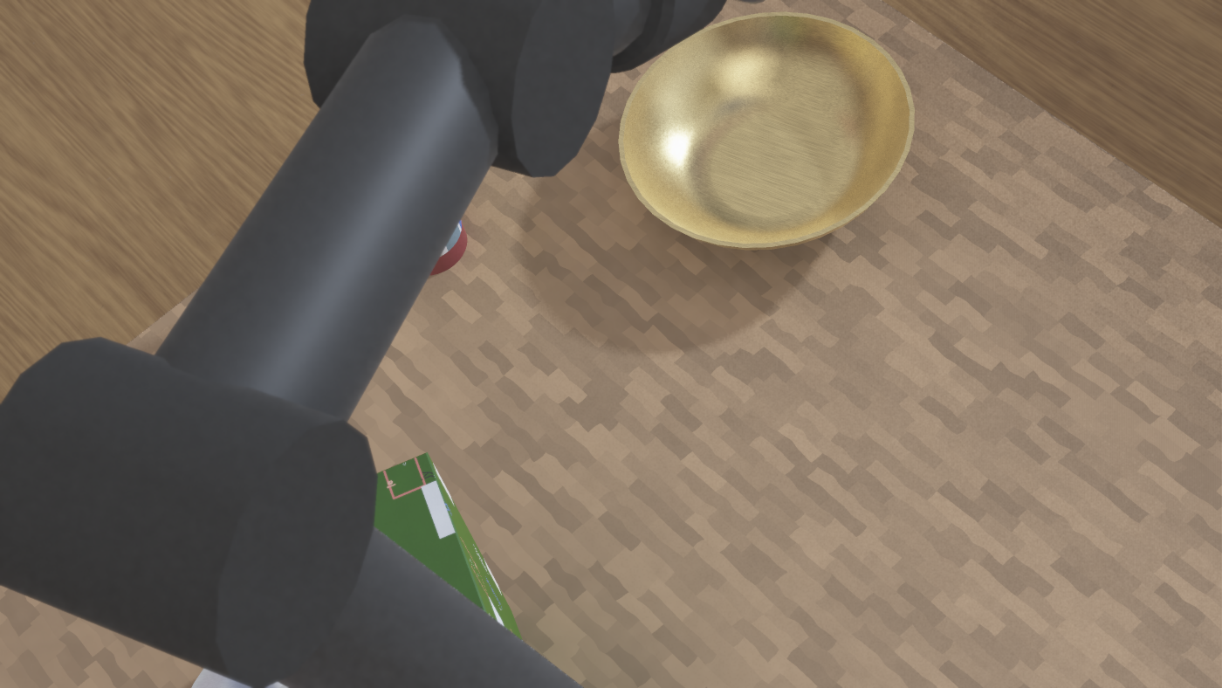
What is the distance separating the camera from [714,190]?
1198mm

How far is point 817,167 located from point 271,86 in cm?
122.6

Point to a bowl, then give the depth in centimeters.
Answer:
(766, 130), 121.5 centimeters

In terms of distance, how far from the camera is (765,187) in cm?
119.2

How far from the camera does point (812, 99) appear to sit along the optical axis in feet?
3.991

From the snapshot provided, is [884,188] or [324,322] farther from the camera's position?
[884,188]

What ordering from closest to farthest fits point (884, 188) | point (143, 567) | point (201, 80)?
point (143, 567)
point (884, 188)
point (201, 80)

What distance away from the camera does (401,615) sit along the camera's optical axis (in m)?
0.570

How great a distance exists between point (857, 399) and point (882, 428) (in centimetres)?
2.3

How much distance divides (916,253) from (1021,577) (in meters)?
0.214

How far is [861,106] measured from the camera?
119.7 centimetres

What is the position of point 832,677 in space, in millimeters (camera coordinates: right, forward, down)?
(114, 1023, 172)

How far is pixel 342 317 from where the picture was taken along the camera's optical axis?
1.707 feet

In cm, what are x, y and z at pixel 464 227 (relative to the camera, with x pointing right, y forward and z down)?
(-9.0, 122.2, -7.2)

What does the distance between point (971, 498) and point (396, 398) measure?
33.9 cm

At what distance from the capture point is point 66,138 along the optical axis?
2.302 meters

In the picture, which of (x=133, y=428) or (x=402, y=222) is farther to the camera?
(x=402, y=222)

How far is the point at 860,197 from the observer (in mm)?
1159
